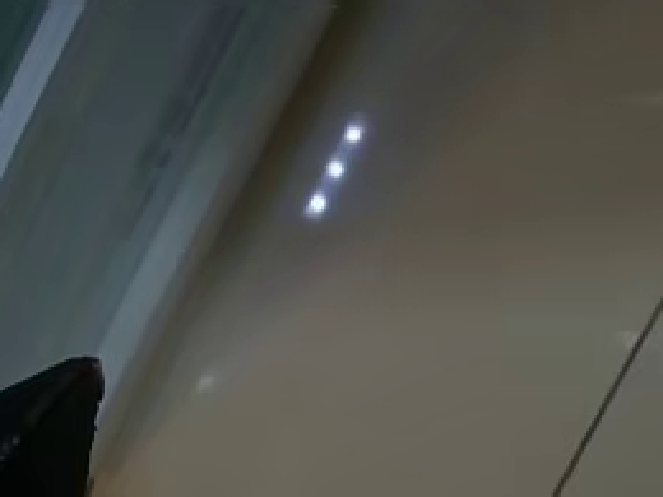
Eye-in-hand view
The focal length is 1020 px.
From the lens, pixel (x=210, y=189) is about 53.2 cm away.
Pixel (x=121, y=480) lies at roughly 62.1 cm from the camera.
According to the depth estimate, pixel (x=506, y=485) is 60.9 cm from the camera.
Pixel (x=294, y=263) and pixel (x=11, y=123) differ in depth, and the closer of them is pixel (x=11, y=123).
